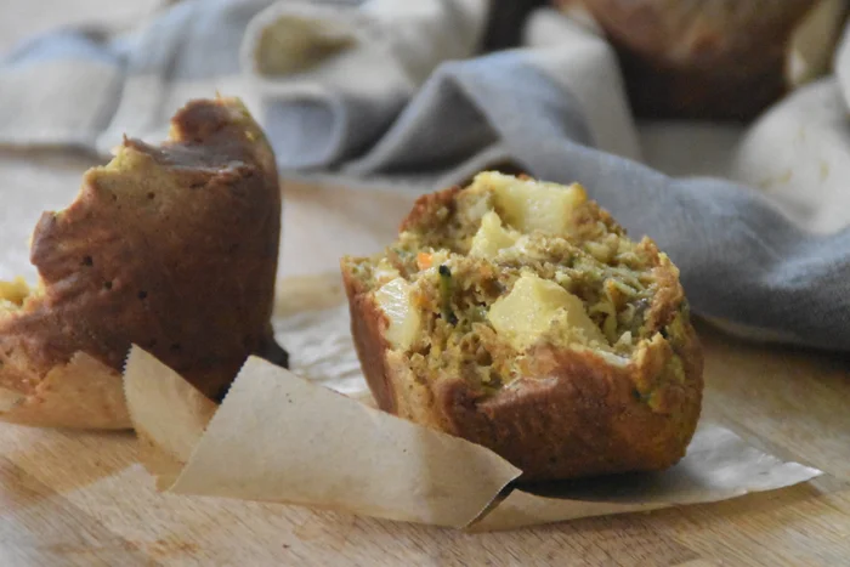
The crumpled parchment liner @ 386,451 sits thirty centimetres from the camera.
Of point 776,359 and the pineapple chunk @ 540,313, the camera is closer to the pineapple chunk @ 540,313.
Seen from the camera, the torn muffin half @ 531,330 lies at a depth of thirty-one centimetres.
